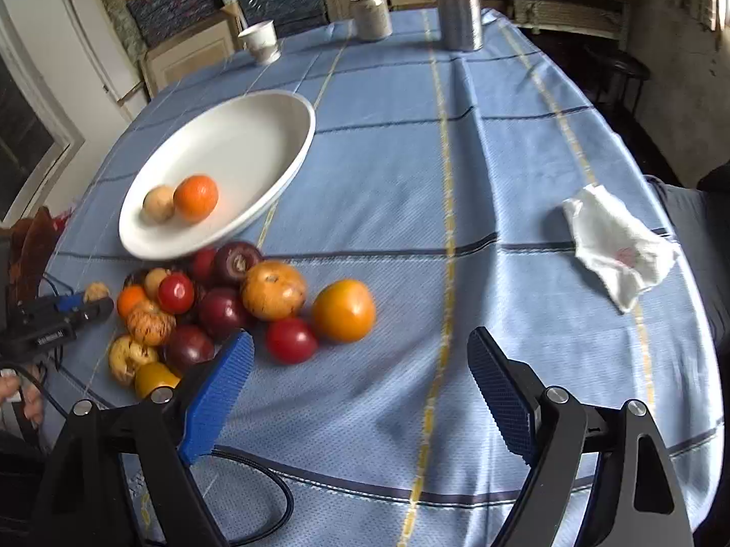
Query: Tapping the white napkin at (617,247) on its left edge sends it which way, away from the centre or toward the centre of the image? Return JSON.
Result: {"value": "away from the centre"}
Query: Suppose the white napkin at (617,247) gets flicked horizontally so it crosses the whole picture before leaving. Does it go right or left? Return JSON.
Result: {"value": "left"}
